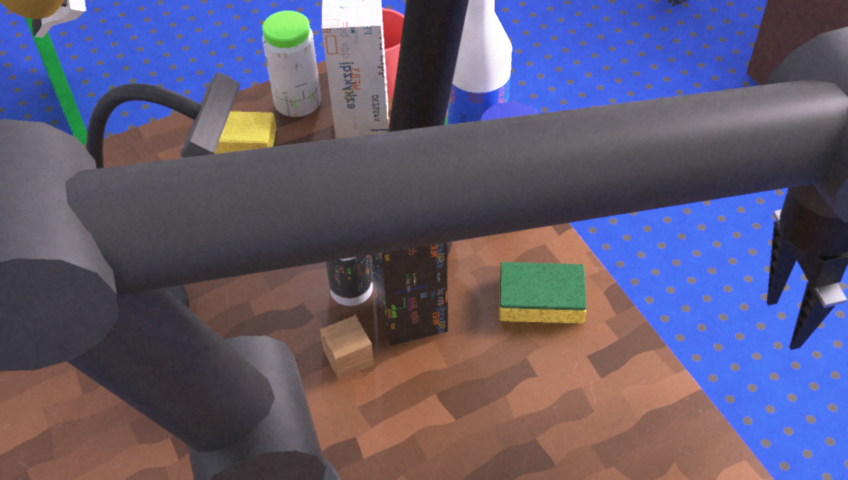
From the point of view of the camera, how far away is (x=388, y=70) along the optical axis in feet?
4.582

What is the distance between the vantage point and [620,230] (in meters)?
2.374

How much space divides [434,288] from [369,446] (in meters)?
0.182

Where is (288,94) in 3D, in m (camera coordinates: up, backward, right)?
(0.194, -1.376, -0.180)

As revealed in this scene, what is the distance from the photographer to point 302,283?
1.237 m

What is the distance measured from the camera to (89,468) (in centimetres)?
109.0

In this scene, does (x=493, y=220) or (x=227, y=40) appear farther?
(x=227, y=40)

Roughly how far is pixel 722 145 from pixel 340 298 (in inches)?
22.41

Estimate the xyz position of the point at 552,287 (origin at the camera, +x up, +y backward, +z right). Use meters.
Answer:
(-0.054, -1.184, 0.147)

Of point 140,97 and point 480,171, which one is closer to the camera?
point 480,171

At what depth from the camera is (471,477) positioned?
42.26 inches

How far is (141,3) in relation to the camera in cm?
293.8

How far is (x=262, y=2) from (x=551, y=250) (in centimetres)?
190.5

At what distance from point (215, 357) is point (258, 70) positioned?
2.059m

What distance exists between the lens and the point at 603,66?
2.726 meters

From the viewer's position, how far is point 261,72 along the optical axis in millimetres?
2743

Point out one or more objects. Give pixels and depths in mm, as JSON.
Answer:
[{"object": "cube", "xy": [347, 347], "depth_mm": 1126}, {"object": "box", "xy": [355, 66], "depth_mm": 1288}]

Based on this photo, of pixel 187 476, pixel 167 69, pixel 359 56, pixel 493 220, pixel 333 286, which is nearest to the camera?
pixel 493 220
